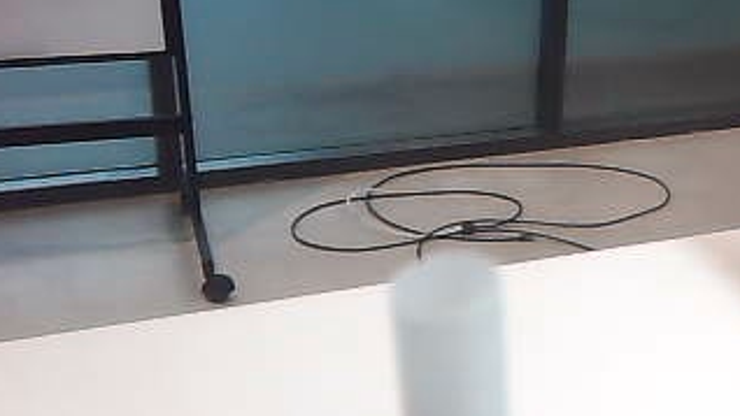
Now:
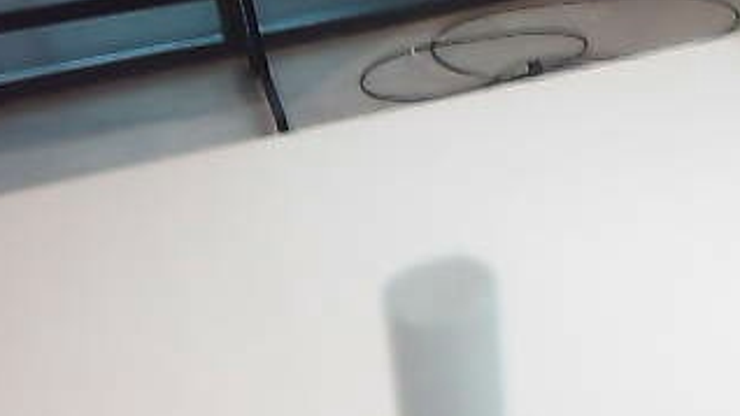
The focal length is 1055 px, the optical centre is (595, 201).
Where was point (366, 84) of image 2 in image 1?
[297, 232]
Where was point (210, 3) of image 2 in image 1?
[149, 139]
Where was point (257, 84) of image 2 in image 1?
[186, 222]
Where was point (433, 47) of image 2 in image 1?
[369, 199]
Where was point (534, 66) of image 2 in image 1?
[467, 226]
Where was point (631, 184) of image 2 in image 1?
[564, 387]
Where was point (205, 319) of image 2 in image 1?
out of view
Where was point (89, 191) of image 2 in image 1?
[28, 354]
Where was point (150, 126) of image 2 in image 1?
[70, 256]
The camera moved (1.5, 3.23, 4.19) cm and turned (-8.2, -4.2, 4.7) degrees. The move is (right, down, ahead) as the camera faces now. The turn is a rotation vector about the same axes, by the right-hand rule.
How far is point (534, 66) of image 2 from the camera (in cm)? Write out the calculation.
Same point in image 1: (467, 226)
Lens distortion: small
With the camera's turn undone = (467, 226) rotated by (8.2, 4.2, -4.7) degrees = (541, 82)
Disparity in y = 82 - 66 = 16 px
Pixels from centre = 82 - 201 = -119 px
Depth = (focal length * move down - pixels from centre * move ahead) / disparity = (1055 * 3.23 - (-119) * 4.19) / 16 = (3407.65 - (-498.61)) / 16 = 3906.26 / 16 = 244.1 cm
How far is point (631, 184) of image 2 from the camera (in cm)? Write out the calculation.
Same point in image 1: (564, 387)
Lens distortion: small
With the camera's turn undone = (564, 387) rotated by (8.2, 4.2, -4.7) degrees = (650, 233)
Disparity in y = 233 - 184 = 49 px
Pixels from centre = 233 - 201 = 32 px
Depth = (focal length * move down - pixels from centre * move ahead) / disparity = (1055 * 3.23 - 32 * 4.19) / 49 = (3407.65 - 134.08) / 49 = 3273.57 / 49 = 66.8 cm
